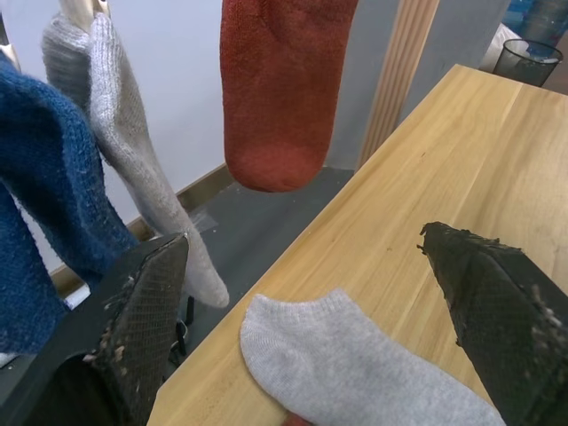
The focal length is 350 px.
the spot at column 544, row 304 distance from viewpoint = 6.2 cm
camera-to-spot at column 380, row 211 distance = 29.9 cm
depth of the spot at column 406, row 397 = 20.0 cm
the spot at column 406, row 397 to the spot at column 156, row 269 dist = 18.5 cm
